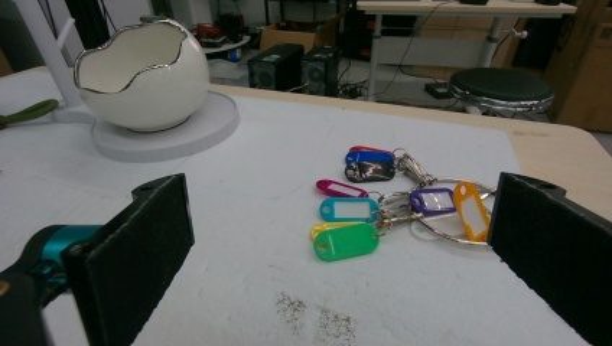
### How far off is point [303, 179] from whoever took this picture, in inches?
11.5 inches

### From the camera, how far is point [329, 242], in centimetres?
21.9 centimetres

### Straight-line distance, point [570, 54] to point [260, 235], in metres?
2.247 metres

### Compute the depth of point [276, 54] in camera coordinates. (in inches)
68.7 inches

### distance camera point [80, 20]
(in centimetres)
118.5 centimetres

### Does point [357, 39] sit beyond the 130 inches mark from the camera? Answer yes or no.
no

